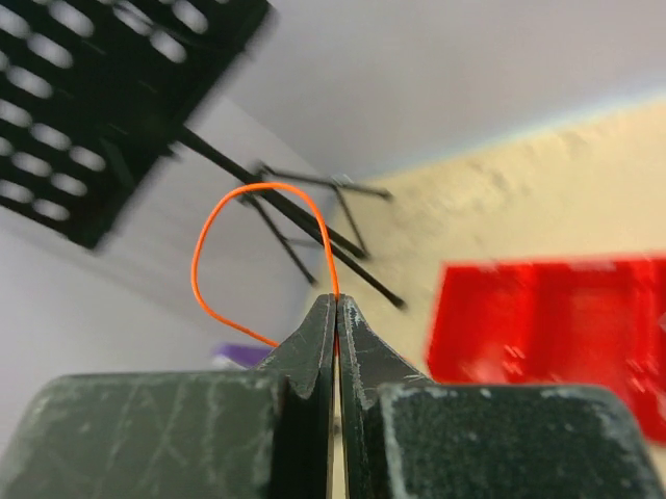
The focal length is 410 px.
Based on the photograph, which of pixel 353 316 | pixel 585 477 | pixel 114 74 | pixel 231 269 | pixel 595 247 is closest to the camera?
pixel 585 477

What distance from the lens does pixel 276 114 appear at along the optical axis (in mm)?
888

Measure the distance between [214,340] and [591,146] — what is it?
2.392ft

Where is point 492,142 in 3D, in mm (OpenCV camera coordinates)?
(274, -204, 737)

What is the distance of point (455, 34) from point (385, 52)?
4.52 inches

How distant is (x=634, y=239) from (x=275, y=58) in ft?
2.109

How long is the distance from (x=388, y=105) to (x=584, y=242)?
1.367ft

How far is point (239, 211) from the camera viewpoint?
2.836ft

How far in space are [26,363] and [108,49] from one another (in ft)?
1.519

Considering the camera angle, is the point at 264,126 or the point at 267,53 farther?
the point at 264,126

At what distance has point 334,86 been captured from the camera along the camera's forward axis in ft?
2.508

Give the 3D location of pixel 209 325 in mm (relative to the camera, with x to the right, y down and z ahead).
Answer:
(-256, 137, 796)

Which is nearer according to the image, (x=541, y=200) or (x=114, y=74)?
(x=114, y=74)

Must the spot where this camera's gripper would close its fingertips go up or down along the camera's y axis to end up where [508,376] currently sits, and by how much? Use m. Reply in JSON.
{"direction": "down", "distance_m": 0.121}

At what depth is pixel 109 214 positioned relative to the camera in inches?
21.31

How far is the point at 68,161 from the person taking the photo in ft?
1.639

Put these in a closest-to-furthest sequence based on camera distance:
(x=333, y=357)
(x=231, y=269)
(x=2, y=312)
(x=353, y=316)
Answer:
(x=333, y=357)
(x=353, y=316)
(x=2, y=312)
(x=231, y=269)

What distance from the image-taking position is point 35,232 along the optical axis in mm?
621

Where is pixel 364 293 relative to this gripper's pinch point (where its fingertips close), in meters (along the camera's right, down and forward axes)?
(0.047, 0.055, 0.644)

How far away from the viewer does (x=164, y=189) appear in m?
0.762

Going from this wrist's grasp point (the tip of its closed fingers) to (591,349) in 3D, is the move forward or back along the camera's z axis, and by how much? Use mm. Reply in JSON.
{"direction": "forward", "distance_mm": 334}

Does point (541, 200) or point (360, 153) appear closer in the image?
point (541, 200)

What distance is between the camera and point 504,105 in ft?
2.252

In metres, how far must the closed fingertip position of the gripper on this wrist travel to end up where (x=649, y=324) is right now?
0.390

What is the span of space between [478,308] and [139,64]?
0.550 m

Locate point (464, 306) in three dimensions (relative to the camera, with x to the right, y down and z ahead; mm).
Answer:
(184, 75, 610)

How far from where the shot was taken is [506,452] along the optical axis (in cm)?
3.0
